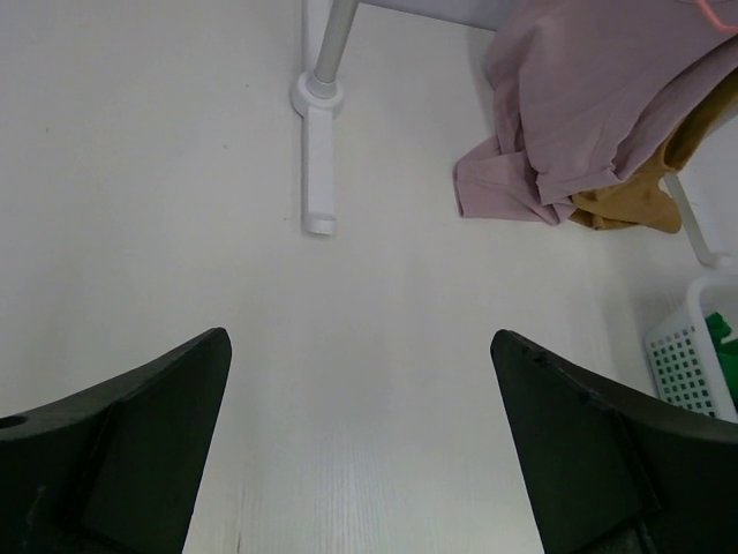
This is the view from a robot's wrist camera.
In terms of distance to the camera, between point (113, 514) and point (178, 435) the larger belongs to point (178, 435).
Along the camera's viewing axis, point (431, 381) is 45.2 centimeters out.
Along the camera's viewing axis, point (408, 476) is 41.2 centimeters out.
